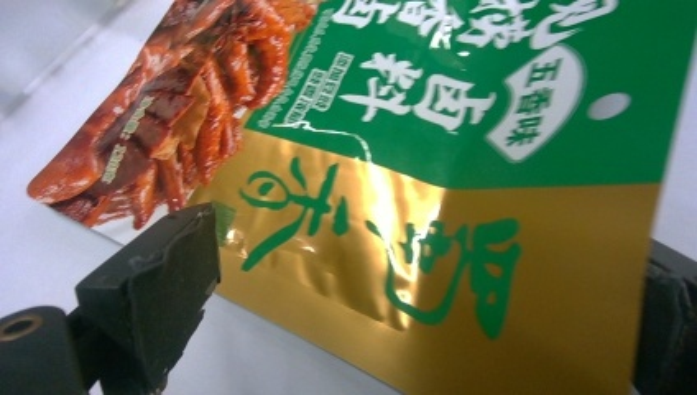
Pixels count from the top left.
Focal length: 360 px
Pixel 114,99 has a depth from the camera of 7.0 inches.
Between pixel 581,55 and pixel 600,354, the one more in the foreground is pixel 600,354.
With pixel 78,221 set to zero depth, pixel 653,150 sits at -2.1 inches.
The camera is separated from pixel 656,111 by 3.9 inches.
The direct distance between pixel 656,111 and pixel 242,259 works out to 5.2 inches.
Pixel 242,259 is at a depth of 4.8 inches.
